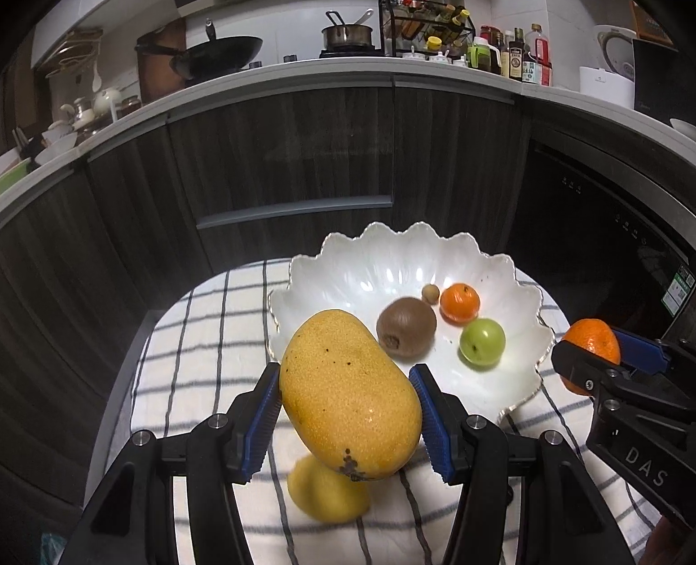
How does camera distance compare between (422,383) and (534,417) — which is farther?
(534,417)

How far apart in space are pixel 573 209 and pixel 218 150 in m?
0.91

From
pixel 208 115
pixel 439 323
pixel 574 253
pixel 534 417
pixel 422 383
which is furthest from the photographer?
pixel 208 115

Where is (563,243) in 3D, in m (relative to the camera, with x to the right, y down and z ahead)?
(0.553, -0.109, 0.548)

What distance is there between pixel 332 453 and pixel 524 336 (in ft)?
0.82

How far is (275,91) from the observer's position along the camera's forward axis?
53.6 cm

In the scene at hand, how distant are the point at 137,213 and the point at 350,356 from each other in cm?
92.1

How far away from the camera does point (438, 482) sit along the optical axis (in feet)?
0.59

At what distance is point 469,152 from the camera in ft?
2.18

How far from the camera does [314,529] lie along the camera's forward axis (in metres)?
0.15

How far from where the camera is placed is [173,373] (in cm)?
27.2

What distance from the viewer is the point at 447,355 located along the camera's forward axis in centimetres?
27.4

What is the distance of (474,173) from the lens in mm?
702

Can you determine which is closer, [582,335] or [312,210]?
[582,335]

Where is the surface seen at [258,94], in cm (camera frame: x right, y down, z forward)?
(-21.6, -46.3, 53.7)

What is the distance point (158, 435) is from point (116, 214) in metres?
0.83

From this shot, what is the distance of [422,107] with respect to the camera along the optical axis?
584 millimetres

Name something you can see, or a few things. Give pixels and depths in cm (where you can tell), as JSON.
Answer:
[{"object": "yellow mango", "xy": [348, 393], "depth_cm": 8.8}, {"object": "white scalloped bowl", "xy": [395, 259], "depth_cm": 36.7}, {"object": "larger orange mandarin", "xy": [592, 339]}, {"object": "kiwi", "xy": [406, 326], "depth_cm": 25.5}, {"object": "green round fruit", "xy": [482, 342], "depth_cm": 23.7}, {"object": "small mandarin", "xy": [460, 302], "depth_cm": 29.0}]
